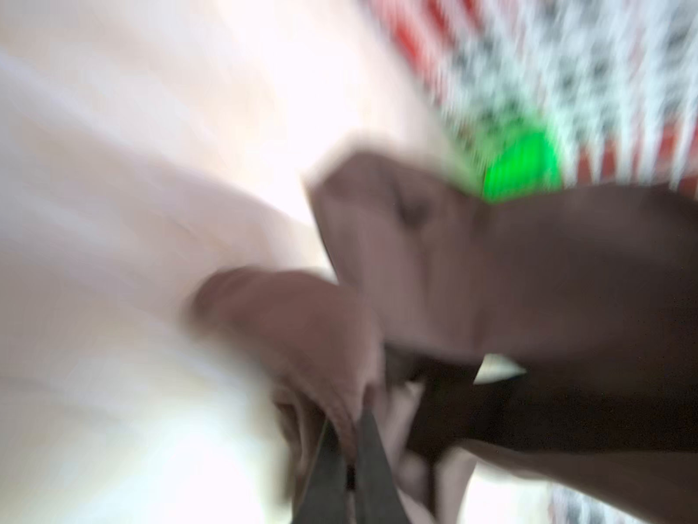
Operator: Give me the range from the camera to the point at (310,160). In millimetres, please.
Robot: It's roughly 215 mm from the lens.
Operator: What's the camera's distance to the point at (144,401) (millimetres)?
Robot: Maybe 125 mm.
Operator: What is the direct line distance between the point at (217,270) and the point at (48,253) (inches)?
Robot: Roughly 2.5 in.
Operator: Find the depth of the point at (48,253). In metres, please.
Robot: Close to 0.108 m.
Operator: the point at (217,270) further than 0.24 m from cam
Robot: No.
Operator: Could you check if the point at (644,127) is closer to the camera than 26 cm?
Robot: No.
